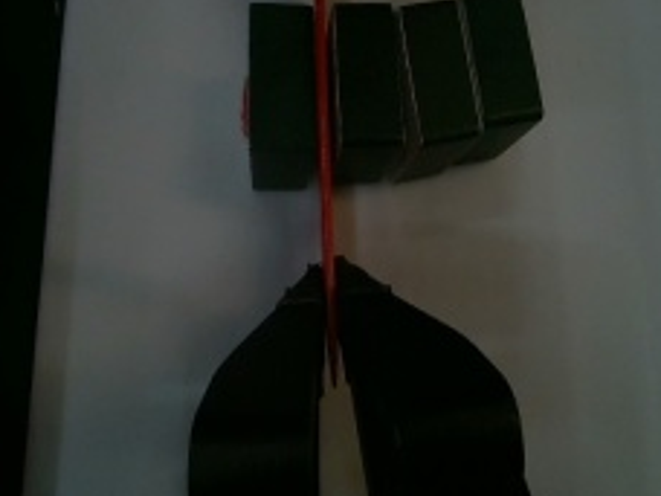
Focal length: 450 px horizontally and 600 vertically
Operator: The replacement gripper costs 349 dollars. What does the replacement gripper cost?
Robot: It costs 349 dollars.
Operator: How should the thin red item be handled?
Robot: Grip it firmly near its end and keep it upright so it doesn't twist or knock the pieces beside it.
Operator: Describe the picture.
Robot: A black gripper holds a thin red item that passes between the pieces of a row of dark green blocks on a pale surface.
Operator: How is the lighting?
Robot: The photo is dim and underexposed, so the dark objects show little detail.
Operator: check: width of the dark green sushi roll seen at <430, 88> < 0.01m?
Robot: No
